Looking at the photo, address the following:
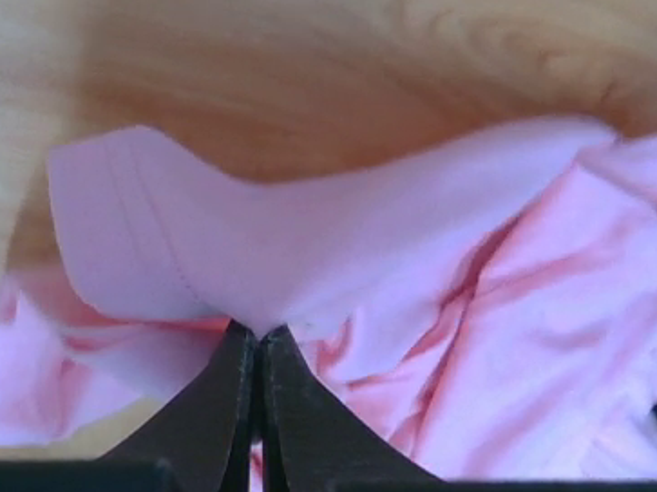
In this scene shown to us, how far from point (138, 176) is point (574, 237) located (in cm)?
21.7

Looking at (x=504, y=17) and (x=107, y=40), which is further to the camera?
(x=504, y=17)

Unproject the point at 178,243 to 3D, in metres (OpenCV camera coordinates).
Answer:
(-0.035, -0.001, 0.163)

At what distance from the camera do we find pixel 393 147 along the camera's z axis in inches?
11.63

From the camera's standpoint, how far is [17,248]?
0.254 meters

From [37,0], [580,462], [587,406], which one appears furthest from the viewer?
[580,462]

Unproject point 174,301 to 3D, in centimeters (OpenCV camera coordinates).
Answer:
(-3.5, 1.2, 15.7)

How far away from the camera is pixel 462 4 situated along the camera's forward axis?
28.0cm

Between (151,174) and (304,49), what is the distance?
0.108 m

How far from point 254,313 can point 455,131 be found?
0.186 metres

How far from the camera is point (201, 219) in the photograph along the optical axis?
16.8 centimetres

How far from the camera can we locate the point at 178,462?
0.074 meters

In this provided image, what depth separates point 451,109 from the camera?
298 millimetres

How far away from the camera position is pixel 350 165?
11.46 inches

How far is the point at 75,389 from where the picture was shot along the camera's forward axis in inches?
10.29

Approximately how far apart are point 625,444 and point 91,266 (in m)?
0.347

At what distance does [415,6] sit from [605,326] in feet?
0.614

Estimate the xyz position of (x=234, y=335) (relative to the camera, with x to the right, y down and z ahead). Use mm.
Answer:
(-17, 16, 127)

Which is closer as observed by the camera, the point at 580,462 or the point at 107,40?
the point at 107,40

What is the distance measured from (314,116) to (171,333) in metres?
0.142

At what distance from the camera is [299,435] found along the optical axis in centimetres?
8.5

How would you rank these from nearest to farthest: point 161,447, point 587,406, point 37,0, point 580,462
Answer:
point 161,447 < point 37,0 < point 587,406 < point 580,462
